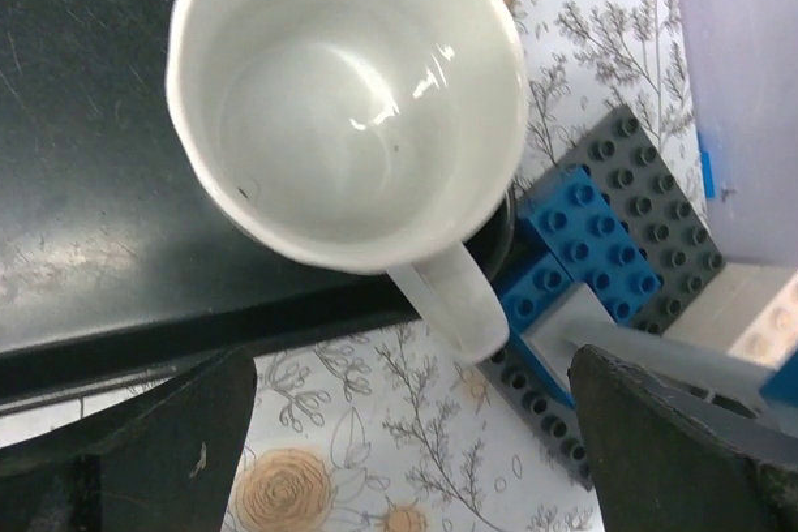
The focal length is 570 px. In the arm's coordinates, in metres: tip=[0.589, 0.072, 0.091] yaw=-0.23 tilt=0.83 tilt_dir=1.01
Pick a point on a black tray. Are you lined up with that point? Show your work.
Black tray: pixel (61, 273)
Going straight down, the gripper lands at: (358, 323)
Error right in the image ≈ -0.100 m
Error up in the image ≈ 0.020 m
Image right, in the arm's axes = (cos(yaw), sin(yaw)) = (cos(-0.23), sin(-0.23)) = (0.974, -0.228)
Image up, in the arm's axes = (-sin(yaw), cos(yaw)) = (0.228, 0.974)
Move = error right × image right + error up × image up = -0.100 × (0.974, -0.228) + 0.020 × (0.228, 0.974) = (-0.093, 0.042) m
Goal = tip + move = (0.589, 0.072) + (-0.093, 0.042) = (0.496, 0.114) m
Distance to move = √((-0.093)² + 0.042²) = 0.102 m
Lined up (within 0.02 m)? 0.102 ≥ 0.02, so no
